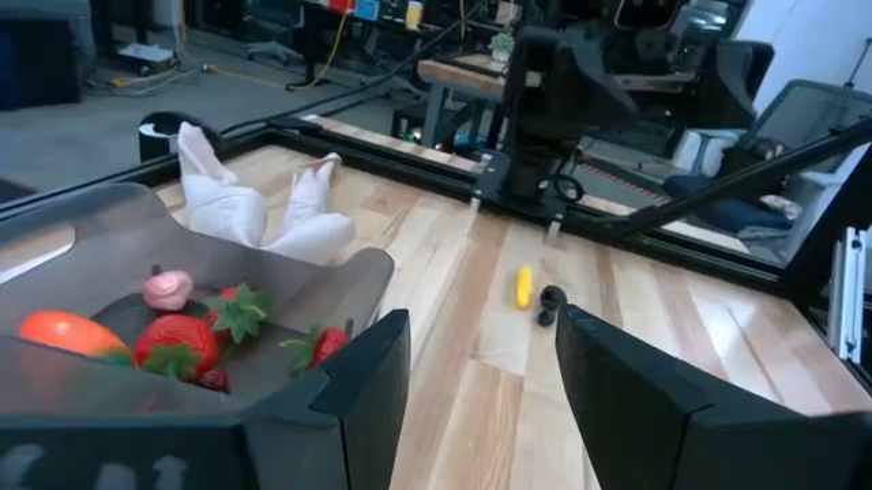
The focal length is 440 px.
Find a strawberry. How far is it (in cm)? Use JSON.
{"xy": [237, 313], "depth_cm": 28.4}
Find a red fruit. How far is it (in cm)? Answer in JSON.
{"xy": [177, 347], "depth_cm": 23.9}
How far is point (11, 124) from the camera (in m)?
2.294
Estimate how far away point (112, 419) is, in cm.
3.5
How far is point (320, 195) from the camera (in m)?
0.455
